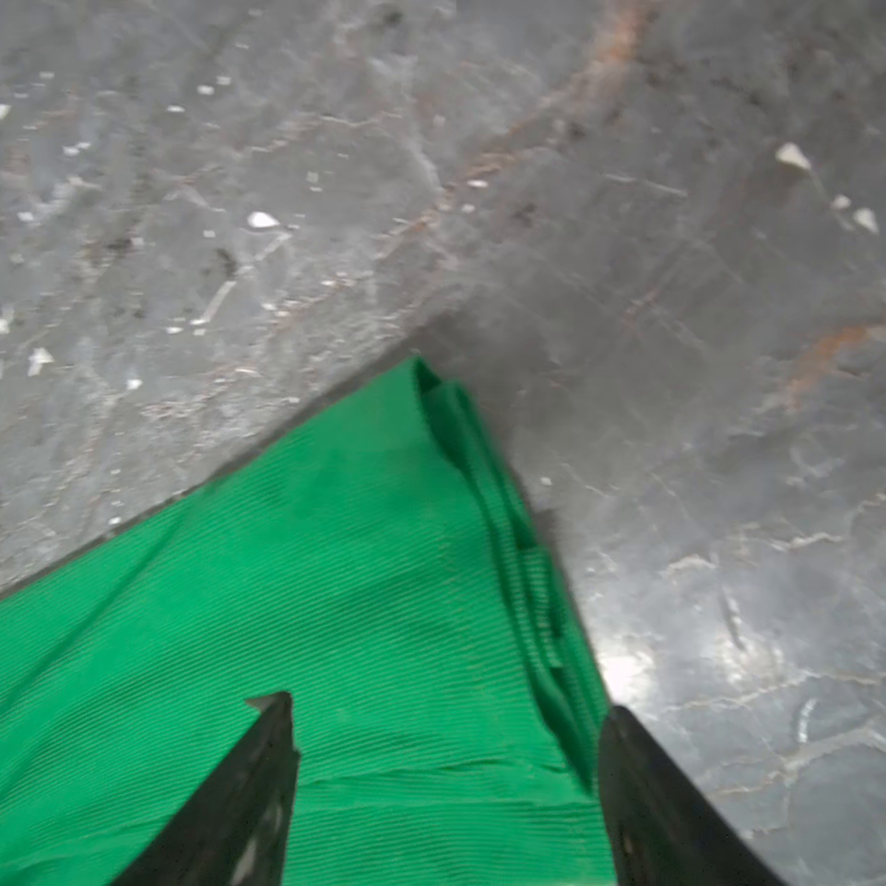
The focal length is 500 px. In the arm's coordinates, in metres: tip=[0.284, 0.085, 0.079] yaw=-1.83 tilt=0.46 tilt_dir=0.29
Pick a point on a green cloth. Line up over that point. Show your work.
Green cloth: at (348, 577)
Spot straight below the gripper: (496, 603)
Gap right in the image ≈ -0.050 m
Gap up in the image ≈ 0.003 m
Image right, in the arm's axes = (cos(yaw), sin(yaw)) = (cos(-1.83), sin(-1.83)) = (-0.256, -0.967)
Image up, in the arm's axes = (-sin(yaw), cos(yaw)) = (0.967, -0.256)
Move = gap right * image right + gap up * image up = -0.050 * (-0.256, -0.967) + 0.003 * (0.967, -0.256) = (0.016, 0.048) m
New position = tip + move = (0.284, 0.085) + (0.016, 0.048) = (0.300, 0.133) m
Distance to move = sqrt(0.016^2 + 0.048^2) = 0.051 m
Lined up to begin with (within 0.02 m)? 0.051 >= 0.02, so no
